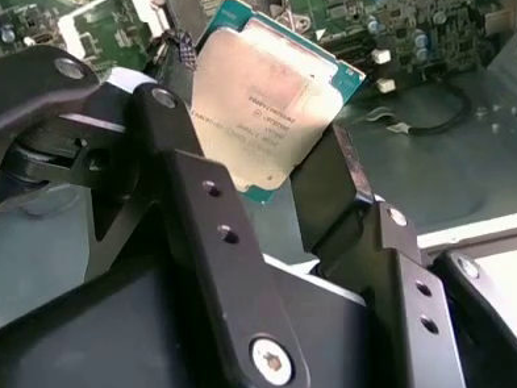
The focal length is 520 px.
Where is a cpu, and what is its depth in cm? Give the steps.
Pixel: (266, 112)
Endpoints: (192, 65), (317, 140)
Span in the image = √((317 − 192)² + (140 − 65)²) = 146 px
Actual span ≈ 4.4 cm
Depth = focal length × actual span / span in the image = 520 × 4.4 / 146 = 15.7 cm
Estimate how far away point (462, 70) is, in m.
0.339
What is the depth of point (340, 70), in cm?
14.7
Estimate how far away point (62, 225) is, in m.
0.338
